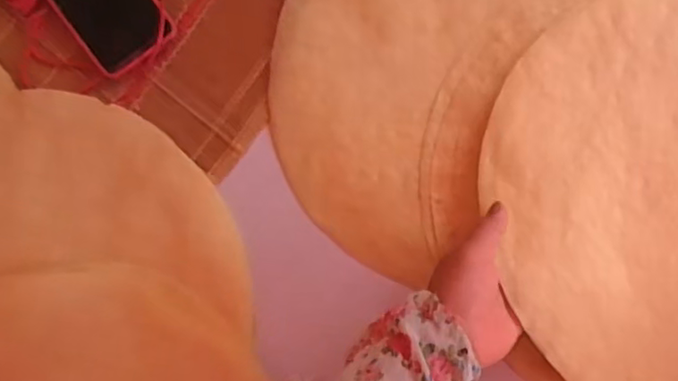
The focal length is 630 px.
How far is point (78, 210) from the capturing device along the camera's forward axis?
560 mm

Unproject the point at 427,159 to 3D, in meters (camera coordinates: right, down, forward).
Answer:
(0.077, -0.024, 0.531)

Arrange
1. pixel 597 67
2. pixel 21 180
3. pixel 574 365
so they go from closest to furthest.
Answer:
pixel 574 365, pixel 597 67, pixel 21 180

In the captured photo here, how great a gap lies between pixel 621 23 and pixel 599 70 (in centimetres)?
4.2

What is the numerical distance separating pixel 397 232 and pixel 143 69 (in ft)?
0.874

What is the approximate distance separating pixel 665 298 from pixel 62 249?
0.500 m

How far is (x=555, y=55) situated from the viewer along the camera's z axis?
1.672 ft

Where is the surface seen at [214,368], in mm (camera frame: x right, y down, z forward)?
(-102, 150, 524)

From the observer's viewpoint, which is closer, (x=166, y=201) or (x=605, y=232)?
(x=605, y=232)

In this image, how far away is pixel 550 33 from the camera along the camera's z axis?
513 millimetres

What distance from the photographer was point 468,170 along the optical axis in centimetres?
52.2

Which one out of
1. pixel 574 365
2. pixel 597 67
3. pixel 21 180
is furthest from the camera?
pixel 21 180

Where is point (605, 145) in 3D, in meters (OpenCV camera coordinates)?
(0.219, -0.036, 0.499)

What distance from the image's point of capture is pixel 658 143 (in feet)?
1.637

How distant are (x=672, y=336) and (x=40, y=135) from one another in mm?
554

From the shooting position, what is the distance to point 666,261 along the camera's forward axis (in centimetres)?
48.0

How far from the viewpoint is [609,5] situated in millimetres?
515

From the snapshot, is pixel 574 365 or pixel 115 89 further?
pixel 115 89

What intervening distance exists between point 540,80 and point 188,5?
1.031 feet

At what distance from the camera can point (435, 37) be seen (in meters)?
0.552

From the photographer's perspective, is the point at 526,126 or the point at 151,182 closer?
the point at 526,126

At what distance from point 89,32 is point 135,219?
172 mm

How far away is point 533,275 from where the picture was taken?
0.465 meters
